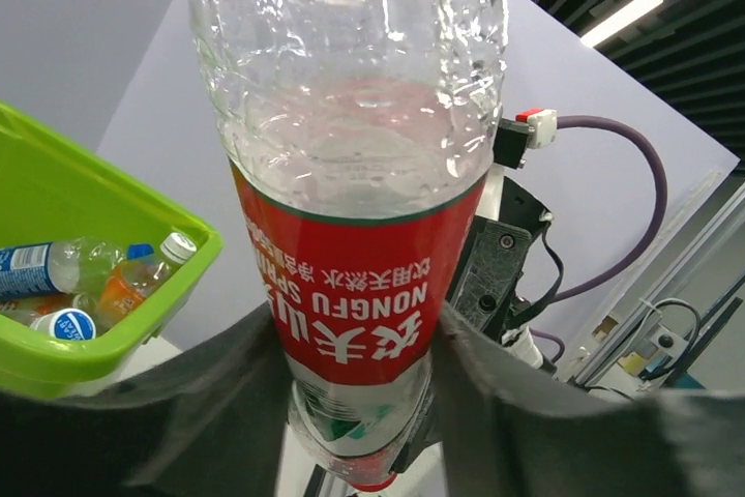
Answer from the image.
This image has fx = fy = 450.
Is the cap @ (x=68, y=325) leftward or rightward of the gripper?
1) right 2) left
2) left
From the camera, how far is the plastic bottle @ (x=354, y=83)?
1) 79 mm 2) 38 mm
1) 79 mm
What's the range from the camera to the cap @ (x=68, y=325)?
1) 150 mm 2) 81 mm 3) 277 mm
3) 277 mm
